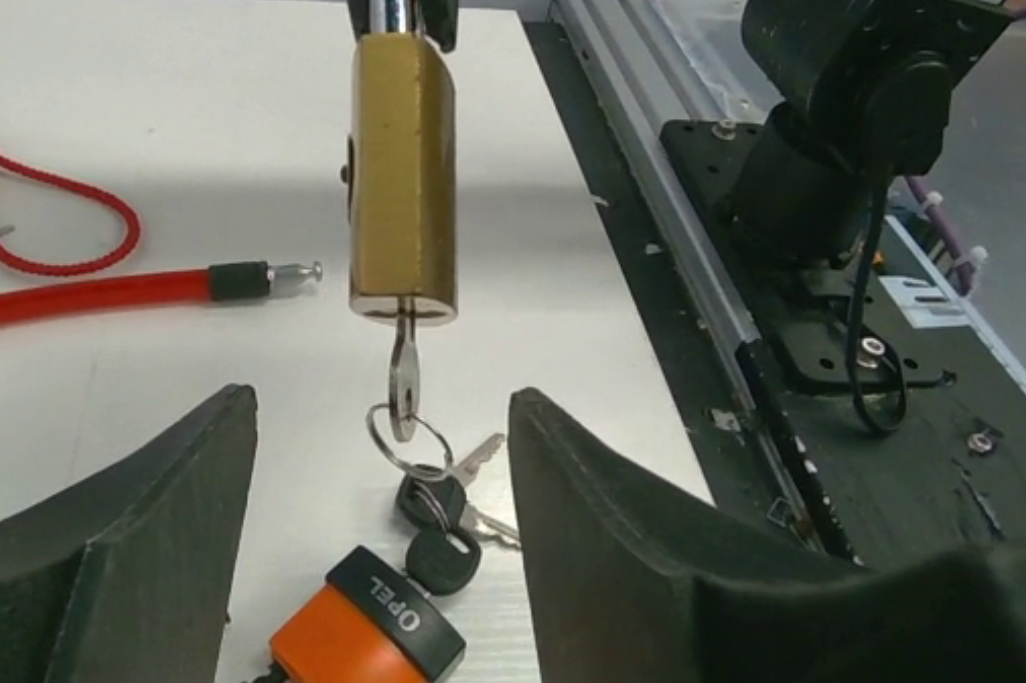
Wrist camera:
In the real world, how wide is the key at (441, 564) in cm? 2.4
Find the depth of the key at (441, 564). (Unit: cm) 25.2
